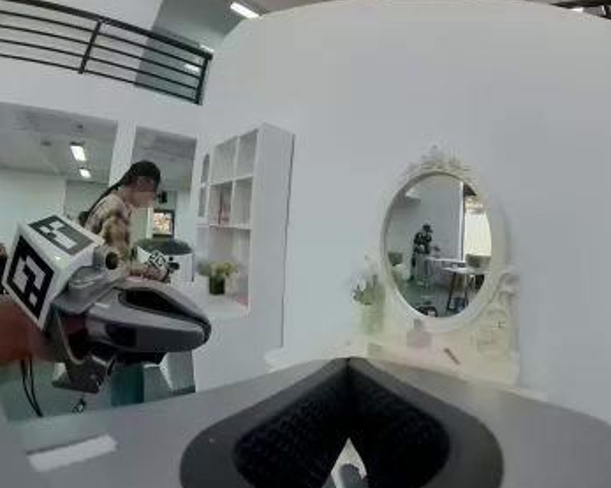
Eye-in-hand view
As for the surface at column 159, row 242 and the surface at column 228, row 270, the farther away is the surface at column 159, row 242.
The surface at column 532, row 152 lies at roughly 0.69 m from the camera.
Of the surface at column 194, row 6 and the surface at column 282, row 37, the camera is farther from the surface at column 194, row 6.
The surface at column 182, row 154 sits 3.62 m from the camera.
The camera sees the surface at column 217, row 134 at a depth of 2.61 m.
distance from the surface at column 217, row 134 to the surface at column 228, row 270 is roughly 1.52 m
